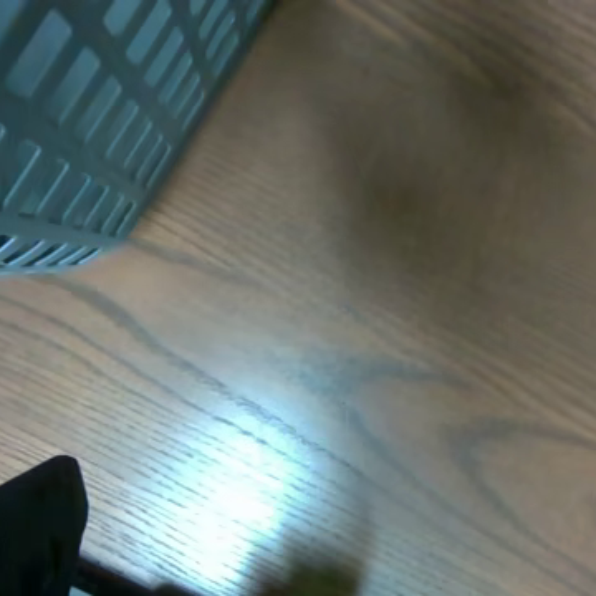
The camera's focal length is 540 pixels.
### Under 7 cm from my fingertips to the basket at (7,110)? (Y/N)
N

